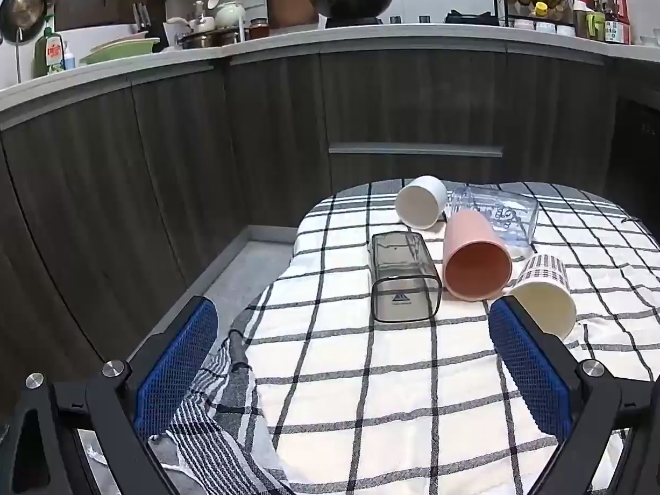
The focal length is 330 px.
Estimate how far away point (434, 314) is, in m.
0.31
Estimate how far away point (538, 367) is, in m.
0.07
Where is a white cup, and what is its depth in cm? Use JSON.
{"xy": [420, 202], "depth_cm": 47.2}
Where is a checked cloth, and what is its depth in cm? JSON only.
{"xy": [325, 421], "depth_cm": 21.6}
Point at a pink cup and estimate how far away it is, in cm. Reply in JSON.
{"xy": [477, 263], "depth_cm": 34.5}
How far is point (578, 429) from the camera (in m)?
0.04
